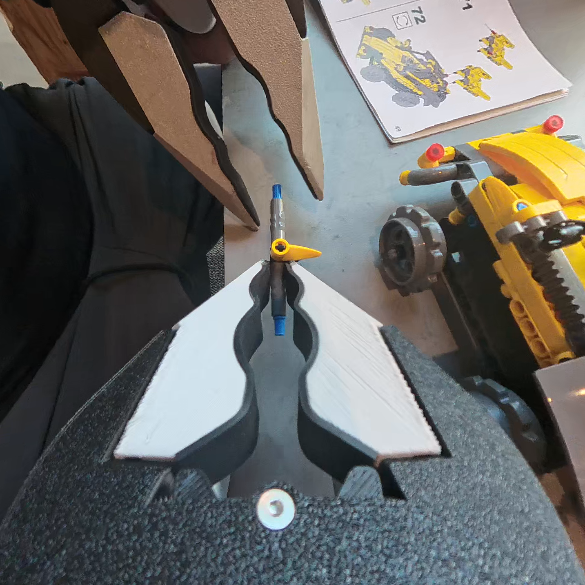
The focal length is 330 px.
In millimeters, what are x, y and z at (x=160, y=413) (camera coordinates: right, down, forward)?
(-29, 26, 70)

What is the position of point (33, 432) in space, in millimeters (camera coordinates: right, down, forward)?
(-174, 94, 211)

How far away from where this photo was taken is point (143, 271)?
0.918 feet

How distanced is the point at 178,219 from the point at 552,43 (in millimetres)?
314

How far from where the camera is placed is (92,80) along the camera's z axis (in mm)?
346

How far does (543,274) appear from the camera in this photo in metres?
0.120

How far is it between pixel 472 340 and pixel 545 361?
0.036m

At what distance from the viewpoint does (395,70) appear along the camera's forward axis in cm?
22.1

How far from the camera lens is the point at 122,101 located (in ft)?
0.460

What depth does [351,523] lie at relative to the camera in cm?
5.0

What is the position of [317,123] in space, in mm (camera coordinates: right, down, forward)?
(11, -76, 150)

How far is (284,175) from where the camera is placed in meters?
0.191

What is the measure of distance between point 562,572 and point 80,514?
0.075 m

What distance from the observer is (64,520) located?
51mm

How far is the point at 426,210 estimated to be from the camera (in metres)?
0.187
